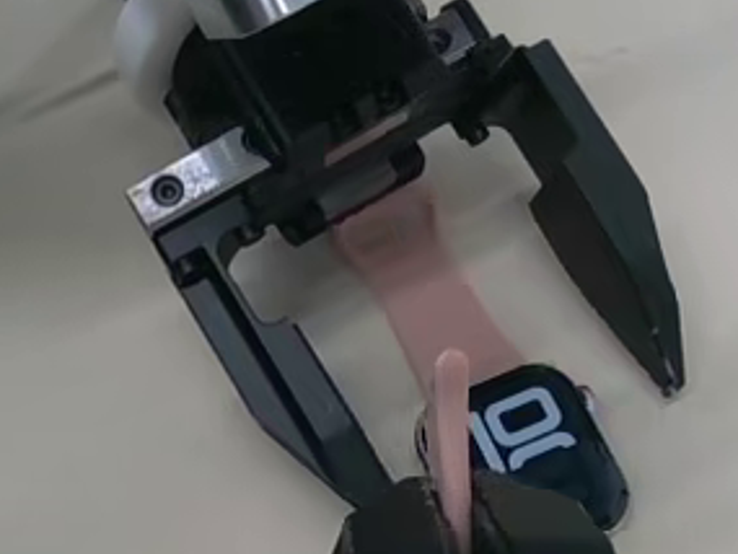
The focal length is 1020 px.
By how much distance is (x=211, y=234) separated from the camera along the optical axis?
19.9cm

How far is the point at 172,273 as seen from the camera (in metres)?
0.200

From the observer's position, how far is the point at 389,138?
0.705 ft

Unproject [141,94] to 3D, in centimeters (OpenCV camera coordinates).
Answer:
(-4.6, -3.7, 21.3)

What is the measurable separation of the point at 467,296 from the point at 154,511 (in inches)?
3.35

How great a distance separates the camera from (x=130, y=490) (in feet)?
0.707

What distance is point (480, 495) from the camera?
8.5 cm

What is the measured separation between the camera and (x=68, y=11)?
1.088ft

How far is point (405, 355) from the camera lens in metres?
0.228

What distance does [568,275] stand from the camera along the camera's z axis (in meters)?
0.236

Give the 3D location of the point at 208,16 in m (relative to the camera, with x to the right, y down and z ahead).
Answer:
(-0.025, -0.041, 0.167)

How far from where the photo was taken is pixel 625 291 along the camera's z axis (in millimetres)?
215

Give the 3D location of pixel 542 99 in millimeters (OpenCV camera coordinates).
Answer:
(37, -36, 221)

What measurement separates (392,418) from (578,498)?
46 mm
